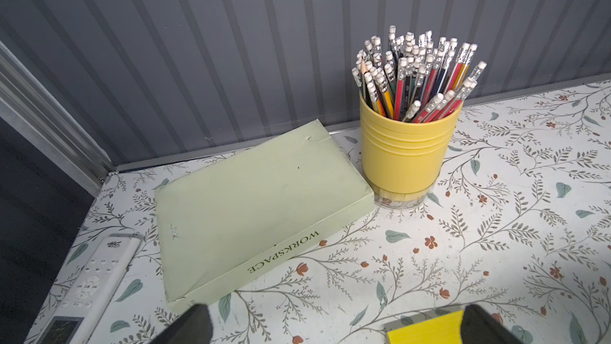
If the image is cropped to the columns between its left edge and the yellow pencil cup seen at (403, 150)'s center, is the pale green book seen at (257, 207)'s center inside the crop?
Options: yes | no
yes
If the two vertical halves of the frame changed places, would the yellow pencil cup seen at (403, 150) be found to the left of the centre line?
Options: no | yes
yes
